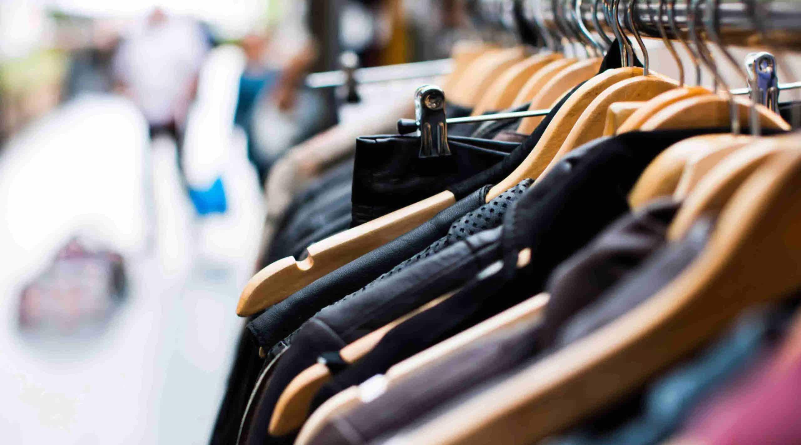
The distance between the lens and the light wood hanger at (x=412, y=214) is 0.56 metres.
